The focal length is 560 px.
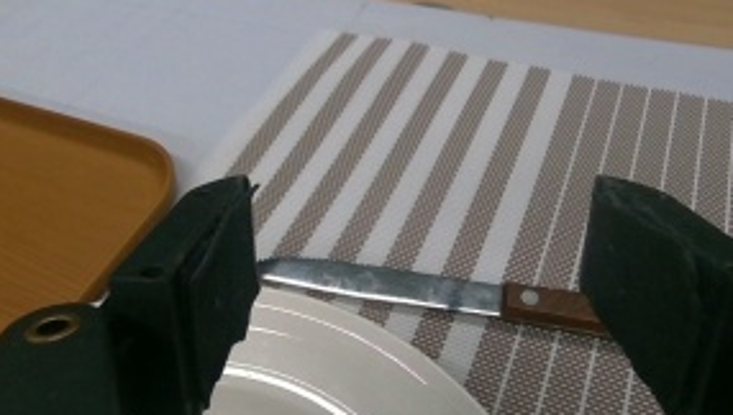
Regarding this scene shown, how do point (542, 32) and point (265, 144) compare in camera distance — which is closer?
point (265, 144)

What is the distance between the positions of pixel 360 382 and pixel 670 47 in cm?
25.3

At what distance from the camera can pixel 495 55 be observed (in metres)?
0.304

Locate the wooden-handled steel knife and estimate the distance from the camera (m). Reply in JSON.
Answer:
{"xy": [436, 293], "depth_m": 0.208}

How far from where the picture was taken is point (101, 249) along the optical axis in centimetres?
23.6

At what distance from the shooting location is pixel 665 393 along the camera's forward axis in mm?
78

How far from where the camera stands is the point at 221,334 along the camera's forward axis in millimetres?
83

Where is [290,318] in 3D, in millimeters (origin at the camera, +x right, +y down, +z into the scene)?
(-23, 34, 171)

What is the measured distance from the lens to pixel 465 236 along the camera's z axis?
227mm

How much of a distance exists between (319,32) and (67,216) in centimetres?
17.5

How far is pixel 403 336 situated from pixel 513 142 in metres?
0.112

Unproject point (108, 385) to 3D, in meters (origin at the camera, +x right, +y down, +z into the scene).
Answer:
(-0.027, 0.018, 0.058)

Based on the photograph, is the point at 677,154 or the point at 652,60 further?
the point at 652,60

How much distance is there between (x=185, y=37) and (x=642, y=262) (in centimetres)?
32.5

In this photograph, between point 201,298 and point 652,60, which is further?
point 652,60

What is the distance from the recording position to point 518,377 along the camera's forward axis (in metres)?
0.188

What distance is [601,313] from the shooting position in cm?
9.5

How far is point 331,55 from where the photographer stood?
1.042 ft
